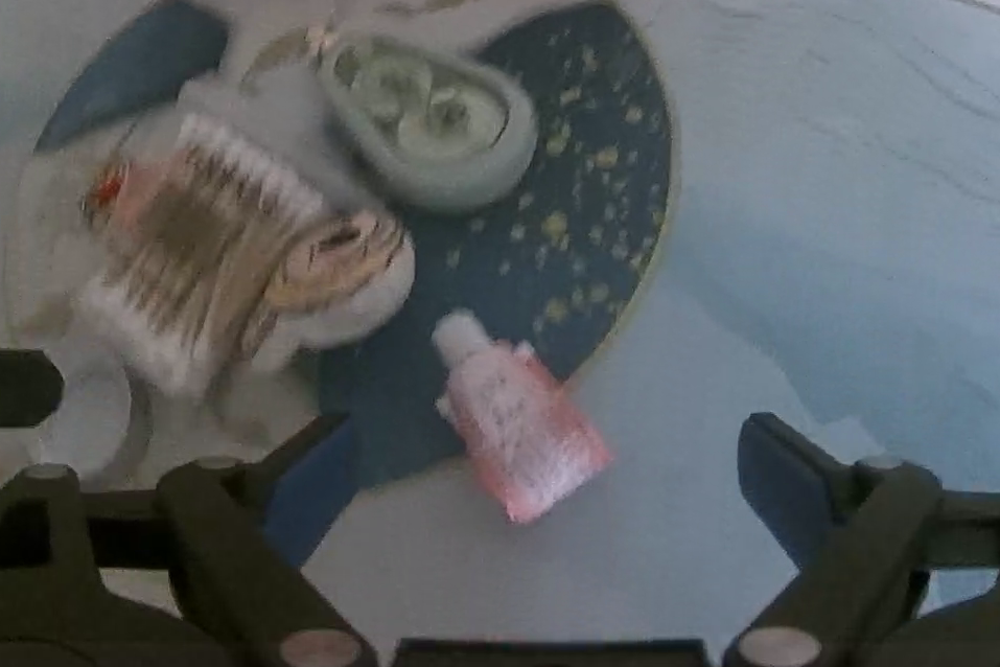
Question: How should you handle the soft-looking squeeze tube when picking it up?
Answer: Grip it gently, without squeezing hard.

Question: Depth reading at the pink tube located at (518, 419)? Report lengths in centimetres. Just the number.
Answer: 17.4

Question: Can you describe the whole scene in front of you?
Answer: A small pink tube with a white cap lies on a pale surface, partly over a dark blue patch with yellowish specks. To the left is a brown and white item with ridged edges, and above it is a pale grey-green rounded object. My two gripper fingers are visible at the left and right near the bottom.

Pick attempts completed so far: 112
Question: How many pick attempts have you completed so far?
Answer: 112 pick attempts

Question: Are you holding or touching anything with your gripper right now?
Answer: No, my gripper is open and nothing is between its fingers.

